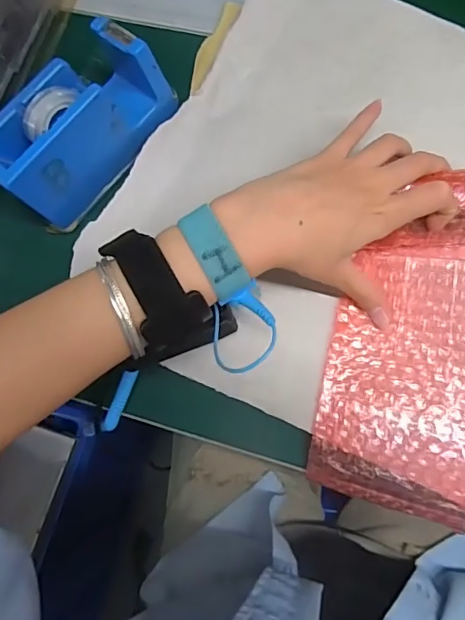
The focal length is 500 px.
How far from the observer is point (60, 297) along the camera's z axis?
0.257m

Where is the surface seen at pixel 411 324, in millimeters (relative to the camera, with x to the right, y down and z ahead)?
(116, 9, 315)

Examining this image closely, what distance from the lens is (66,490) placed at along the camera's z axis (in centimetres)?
73.9

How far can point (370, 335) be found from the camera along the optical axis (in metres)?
0.319

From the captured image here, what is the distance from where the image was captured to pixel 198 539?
1.736ft

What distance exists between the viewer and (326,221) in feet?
0.862

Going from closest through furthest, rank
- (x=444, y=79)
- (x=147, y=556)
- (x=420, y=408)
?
1. (x=420, y=408)
2. (x=444, y=79)
3. (x=147, y=556)

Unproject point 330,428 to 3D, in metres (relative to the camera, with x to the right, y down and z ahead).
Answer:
(0.061, 0.070, 0.310)

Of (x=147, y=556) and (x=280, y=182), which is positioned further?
(x=147, y=556)

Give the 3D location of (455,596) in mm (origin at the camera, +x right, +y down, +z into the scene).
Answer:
(187, 234, 431)

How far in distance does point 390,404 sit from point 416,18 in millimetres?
284

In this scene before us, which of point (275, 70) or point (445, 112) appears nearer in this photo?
point (445, 112)

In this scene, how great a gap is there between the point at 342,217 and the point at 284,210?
0.121 ft

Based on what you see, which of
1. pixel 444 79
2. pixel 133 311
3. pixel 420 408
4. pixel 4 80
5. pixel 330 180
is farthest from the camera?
pixel 4 80

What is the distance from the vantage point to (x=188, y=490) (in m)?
0.559

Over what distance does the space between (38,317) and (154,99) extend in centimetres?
18.8

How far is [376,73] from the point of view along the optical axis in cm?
34.6

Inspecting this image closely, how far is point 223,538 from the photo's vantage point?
0.510 metres

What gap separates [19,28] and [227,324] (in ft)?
0.959

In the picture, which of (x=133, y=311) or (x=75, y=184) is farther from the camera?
(x=75, y=184)

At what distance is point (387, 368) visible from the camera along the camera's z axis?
31.2 centimetres

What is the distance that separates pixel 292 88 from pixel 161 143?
0.358ft

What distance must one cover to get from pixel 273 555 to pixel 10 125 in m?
0.386
